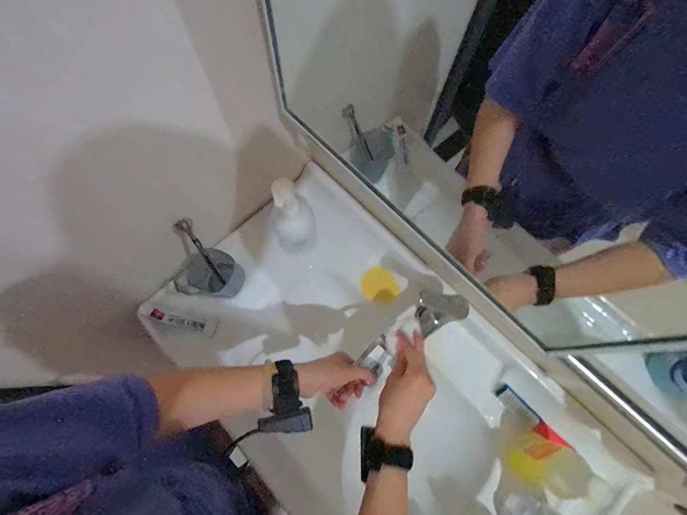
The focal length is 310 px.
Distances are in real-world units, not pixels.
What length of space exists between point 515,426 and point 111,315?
2.376 ft

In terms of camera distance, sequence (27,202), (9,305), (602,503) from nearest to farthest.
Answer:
(27,202), (9,305), (602,503)

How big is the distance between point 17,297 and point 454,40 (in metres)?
0.93

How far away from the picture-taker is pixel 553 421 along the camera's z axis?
536 mm

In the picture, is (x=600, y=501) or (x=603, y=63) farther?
(x=600, y=501)

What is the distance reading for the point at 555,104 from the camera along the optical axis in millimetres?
460

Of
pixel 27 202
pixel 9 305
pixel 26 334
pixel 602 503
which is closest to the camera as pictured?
pixel 27 202

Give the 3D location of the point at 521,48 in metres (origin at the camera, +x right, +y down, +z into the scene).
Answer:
(0.267, -0.314, 0.461)

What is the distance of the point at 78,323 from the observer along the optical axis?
0.49 metres

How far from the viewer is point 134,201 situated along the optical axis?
43.2 centimetres

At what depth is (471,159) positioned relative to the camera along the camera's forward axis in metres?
0.55

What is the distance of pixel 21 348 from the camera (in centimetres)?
44.3

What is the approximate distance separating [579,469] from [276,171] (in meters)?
0.66

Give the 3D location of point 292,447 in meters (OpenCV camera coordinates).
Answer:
(-0.135, 0.497, 0.802)

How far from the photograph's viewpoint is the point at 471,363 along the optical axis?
595 millimetres

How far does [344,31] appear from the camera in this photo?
0.48m

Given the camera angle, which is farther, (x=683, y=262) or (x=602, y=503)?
(x=602, y=503)

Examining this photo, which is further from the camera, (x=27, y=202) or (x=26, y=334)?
(x=26, y=334)

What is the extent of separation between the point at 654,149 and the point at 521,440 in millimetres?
480

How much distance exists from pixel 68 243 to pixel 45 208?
75 mm

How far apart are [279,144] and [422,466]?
644 mm

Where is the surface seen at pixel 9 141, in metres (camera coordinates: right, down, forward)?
(-0.301, -0.105, 0.270)

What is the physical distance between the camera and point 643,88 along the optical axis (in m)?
0.40
